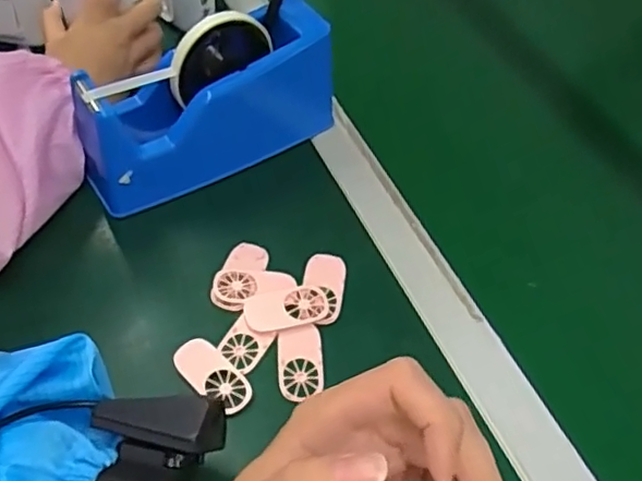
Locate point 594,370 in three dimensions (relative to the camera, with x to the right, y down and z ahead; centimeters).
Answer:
(38.2, 18.5, 97.6)

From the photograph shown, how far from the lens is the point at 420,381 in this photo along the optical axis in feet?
0.844

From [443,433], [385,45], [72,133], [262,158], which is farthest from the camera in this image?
[385,45]

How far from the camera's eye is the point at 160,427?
325mm

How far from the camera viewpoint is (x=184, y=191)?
51.5 cm

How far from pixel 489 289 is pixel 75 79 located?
73.8 centimetres

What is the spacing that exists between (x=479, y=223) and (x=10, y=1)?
0.678m

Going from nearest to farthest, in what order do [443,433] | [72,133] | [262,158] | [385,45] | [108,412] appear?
[443,433] < [108,412] < [72,133] < [262,158] < [385,45]

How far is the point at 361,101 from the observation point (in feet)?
2.906

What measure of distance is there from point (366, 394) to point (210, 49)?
32.4 centimetres

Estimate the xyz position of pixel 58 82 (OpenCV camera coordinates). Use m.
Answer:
(-0.203, -0.122, 0.495)

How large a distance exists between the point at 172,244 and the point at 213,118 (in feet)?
0.342

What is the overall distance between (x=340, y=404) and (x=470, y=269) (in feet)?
2.562

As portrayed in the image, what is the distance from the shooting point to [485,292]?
3.371 feet

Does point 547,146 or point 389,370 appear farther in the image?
point 547,146

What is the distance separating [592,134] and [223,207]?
630 millimetres

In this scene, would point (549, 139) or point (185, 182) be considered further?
point (549, 139)

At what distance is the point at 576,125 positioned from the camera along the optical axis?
94.3cm

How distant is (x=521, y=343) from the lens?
103.2 cm

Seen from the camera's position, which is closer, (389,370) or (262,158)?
(389,370)

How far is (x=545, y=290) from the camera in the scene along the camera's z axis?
39.81 inches

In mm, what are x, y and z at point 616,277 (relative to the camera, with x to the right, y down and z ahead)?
(407, 54, 975)

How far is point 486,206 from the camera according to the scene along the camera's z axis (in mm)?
985
